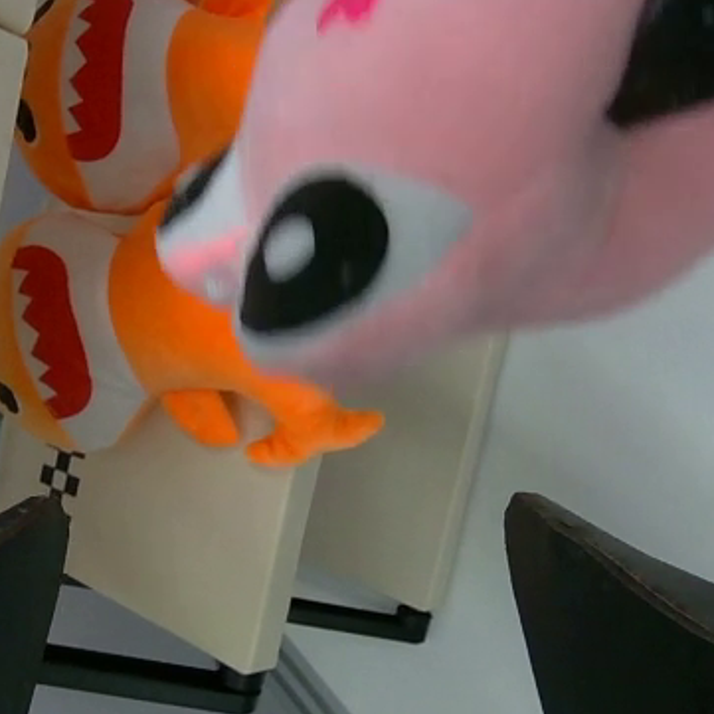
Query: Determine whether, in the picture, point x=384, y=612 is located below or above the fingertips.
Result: Below.
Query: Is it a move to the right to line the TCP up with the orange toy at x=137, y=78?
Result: No.
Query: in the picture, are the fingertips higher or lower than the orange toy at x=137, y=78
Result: Lower.
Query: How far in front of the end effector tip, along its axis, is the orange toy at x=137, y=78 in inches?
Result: 10.0 inches.
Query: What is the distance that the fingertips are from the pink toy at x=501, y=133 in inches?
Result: 3.1 inches.
